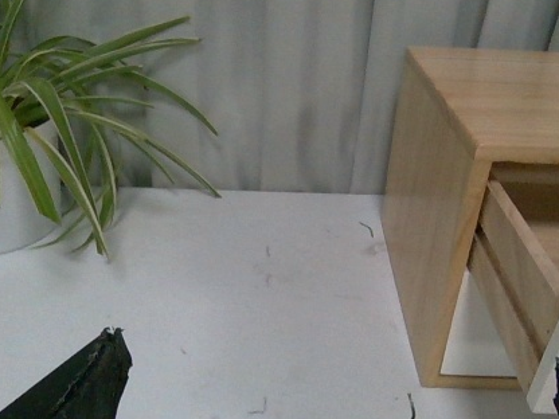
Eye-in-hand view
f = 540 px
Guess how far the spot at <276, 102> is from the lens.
64.9 centimeters.
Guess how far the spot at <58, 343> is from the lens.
46.5 centimeters.
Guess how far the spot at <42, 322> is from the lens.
48.6 centimeters.
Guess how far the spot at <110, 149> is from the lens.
68.5 centimeters.
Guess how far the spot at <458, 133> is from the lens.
35.7 centimeters.
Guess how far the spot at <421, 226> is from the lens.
45.3 centimeters.
